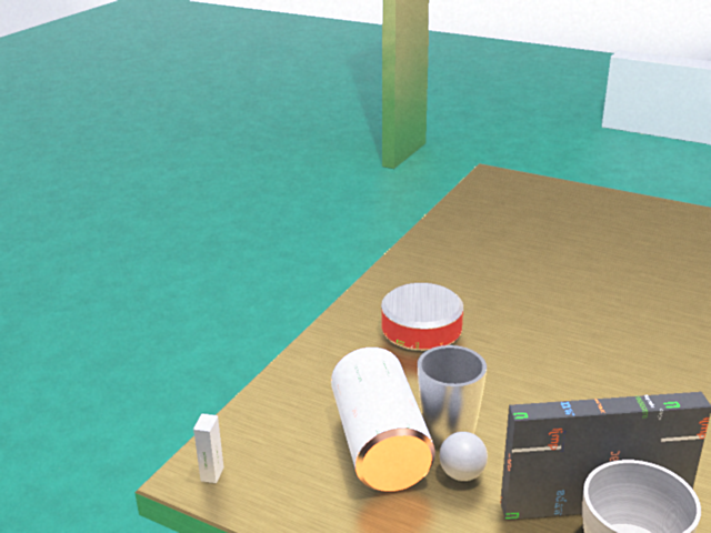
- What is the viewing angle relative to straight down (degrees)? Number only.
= 60
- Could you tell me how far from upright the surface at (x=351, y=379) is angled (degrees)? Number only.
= 52
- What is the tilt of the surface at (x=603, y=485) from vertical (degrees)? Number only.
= 6
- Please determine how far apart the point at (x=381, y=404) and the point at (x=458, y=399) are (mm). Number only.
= 68
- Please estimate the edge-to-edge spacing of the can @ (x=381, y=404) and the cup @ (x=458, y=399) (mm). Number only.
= 5
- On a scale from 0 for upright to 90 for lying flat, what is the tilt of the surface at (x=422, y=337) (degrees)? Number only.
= 0
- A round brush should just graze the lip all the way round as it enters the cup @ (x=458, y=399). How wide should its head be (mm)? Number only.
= 53
